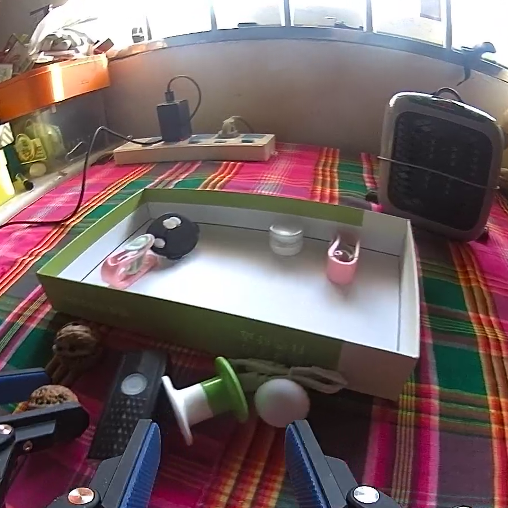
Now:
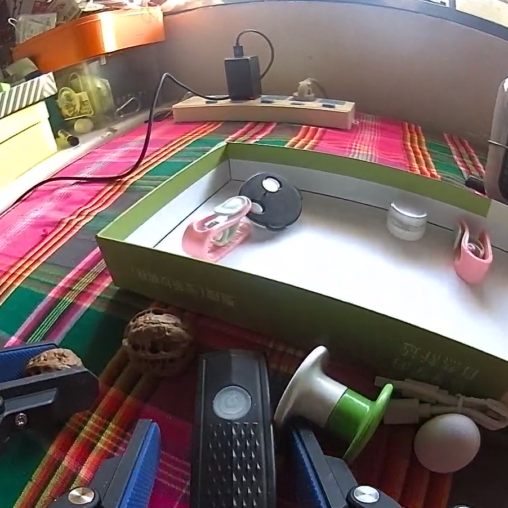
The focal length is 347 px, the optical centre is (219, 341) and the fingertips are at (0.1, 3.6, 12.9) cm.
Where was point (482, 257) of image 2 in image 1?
[347, 261]
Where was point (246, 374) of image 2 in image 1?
[148, 365]
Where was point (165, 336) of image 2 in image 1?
[78, 339]
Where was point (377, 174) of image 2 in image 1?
[266, 204]
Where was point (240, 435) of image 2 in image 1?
[132, 405]
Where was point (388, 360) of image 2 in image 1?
[237, 346]
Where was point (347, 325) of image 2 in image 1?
[210, 326]
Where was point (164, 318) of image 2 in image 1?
[79, 327]
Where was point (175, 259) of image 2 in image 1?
[94, 288]
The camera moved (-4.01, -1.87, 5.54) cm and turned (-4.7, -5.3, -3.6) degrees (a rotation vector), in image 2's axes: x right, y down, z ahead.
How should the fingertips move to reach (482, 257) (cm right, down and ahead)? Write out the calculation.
In image 1: (347, 261)
Lens distortion: too large to triangulate
Depth by eye ≈ 16.1 cm
Right of the camera ≈ 15.9 cm
Down from the camera ≈ -5.1 cm
From the fingertips = (right, down, depth) − fingertips = (15.9, -5.1, 16.1) − (0.1, 3.6, 12.9) = (15.8, -8.7, 3.2) cm
Would closing now pinch that exact spot? no
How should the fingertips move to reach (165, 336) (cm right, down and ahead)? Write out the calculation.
In image 1: (78, 339)
Lens distortion: too large to triangulate
Depth by eye ≈ 13.4 cm
Right of the camera = (x − centre x) × depth / focal length = (165 − 219) × 13.4 / 347 = -2.1 cm
Down from the camera = (y − centre y) × depth / focal length = (336 − 341) × 13.4 / 347 = -0.2 cm
From the fingertips = (right, down, depth) − fingertips = (-2.1, -0.2, 13.4) − (0.1, 3.6, 12.9) = (-2.2, -3.8, 0.5) cm
Would closing now pinch that exact spot? no
